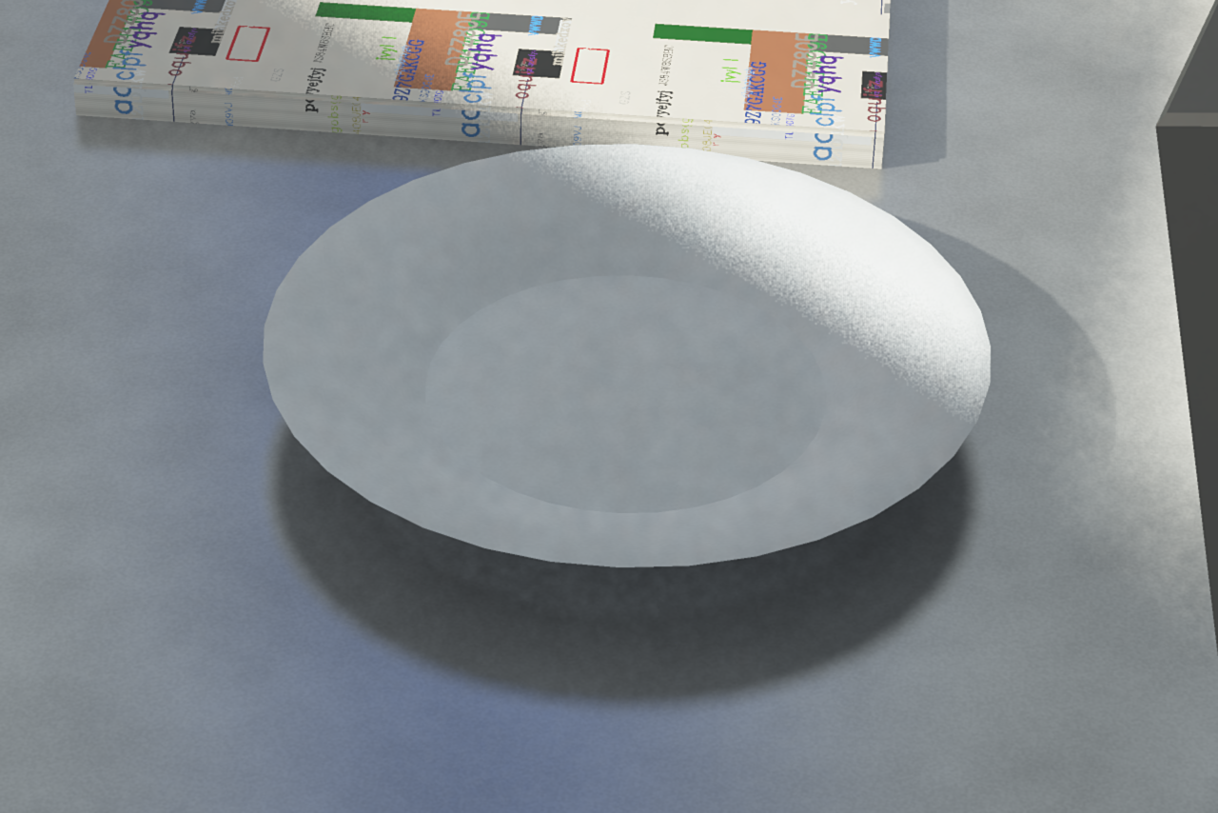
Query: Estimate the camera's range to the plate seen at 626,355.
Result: It's roughly 657mm from the lens.
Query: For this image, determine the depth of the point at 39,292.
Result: The point at 39,292 sits about 678mm away.
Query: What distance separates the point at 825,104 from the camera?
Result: I'd say 729mm.
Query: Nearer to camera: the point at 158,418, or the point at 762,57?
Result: The point at 158,418 is closest.
